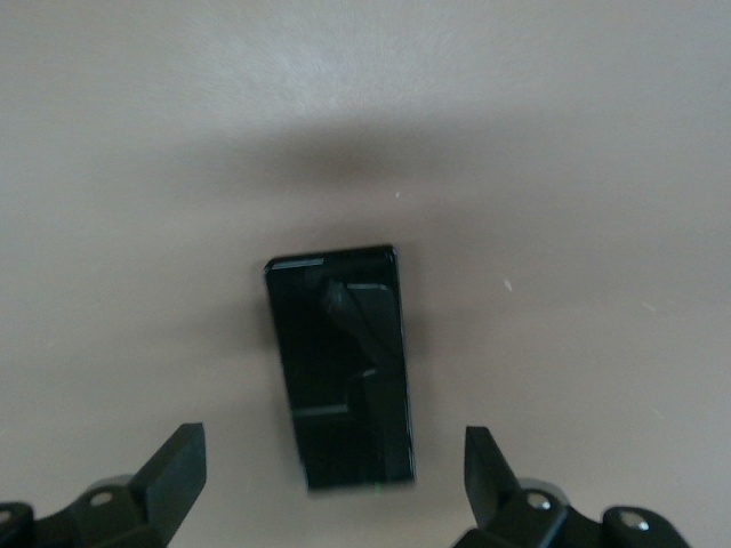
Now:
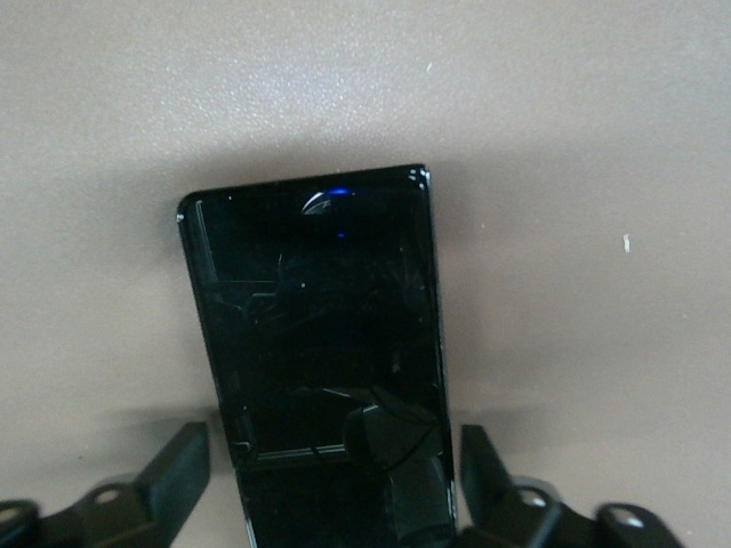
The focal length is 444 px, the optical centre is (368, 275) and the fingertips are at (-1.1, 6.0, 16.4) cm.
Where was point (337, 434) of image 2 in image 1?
[341, 395]
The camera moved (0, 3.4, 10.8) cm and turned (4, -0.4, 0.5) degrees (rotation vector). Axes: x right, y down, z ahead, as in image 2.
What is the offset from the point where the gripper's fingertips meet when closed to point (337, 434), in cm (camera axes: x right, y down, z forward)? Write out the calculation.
Same point in image 1: (341, 395)
Lens distortion: small, but the shift is too small to rely on once the turn is undone
Estimated depth ~ 13.6 cm
Right of the camera = (x - centre x) * depth / focal length = (337 - 368) * 13.6 / 444 = -0.9 cm
Down from the camera = (y - centre y) * depth / focal length = (434 - 275) * 13.6 / 444 = 4.9 cm
Offset = (right, down, depth) - fingertips = (-0.9, 4.9, 13.6) - (-1.1, 6.0, 16.4) = (0.2, -1.1, -2.8) cm
Is that point where the fingertips would close? maybe
